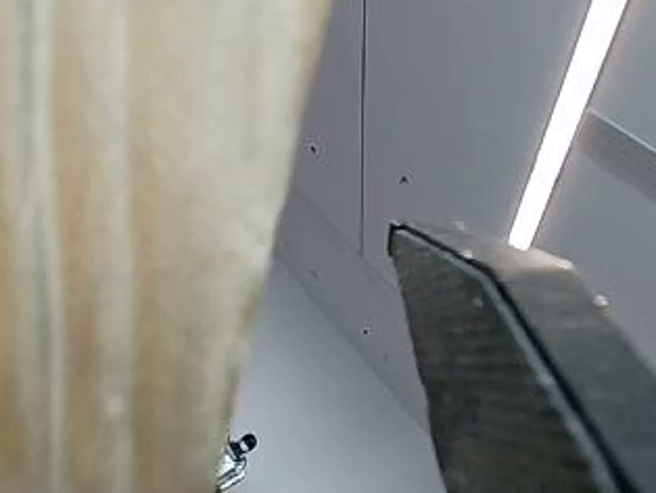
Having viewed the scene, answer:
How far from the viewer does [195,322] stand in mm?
65

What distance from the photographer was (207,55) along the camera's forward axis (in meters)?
0.059

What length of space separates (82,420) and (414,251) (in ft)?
0.163

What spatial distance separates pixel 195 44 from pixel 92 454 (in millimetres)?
44

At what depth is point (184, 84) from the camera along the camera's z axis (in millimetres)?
58

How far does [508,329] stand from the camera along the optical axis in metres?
0.069

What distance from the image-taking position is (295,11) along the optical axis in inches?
2.44

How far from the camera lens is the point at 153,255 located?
0.061m

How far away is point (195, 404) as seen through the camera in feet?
0.222

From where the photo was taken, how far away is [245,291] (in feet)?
0.217

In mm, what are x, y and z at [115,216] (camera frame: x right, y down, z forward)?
(-21, -3, 59)

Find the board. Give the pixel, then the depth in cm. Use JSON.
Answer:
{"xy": [134, 170], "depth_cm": 5.8}

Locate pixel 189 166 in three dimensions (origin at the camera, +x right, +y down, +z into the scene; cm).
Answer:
(-1.3, -0.8, 6.0)

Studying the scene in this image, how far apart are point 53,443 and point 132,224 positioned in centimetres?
2.5
